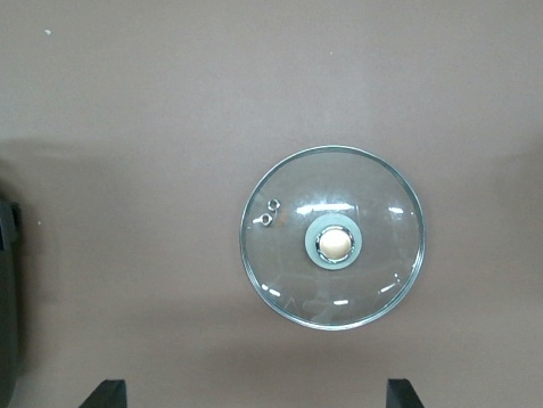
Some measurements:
**Question:** Check: point column 9, row 290 nearer than 100cm to camera?
**Answer:** yes

**Question:** What's the depth of point column 430, row 62 in this frame? (Unit: centimeters) Roughly is fine.
**Answer:** about 56cm

**Question:** What's the camera depth reading for the lid at column 282, row 263? (Unit: centimeters) Roughly is fine.
**Answer:** about 57cm

**Question:** If I'm looking through this camera, how far away is point column 294, row 237? (Unit: centimeters) Roughly is fine.
**Answer:** about 57cm

**Question:** Measure the straight-line distance from the lid at column 282, row 263 to point column 244, row 171. (Unit: centimeters) Roughly is fine.
**Answer:** about 13cm

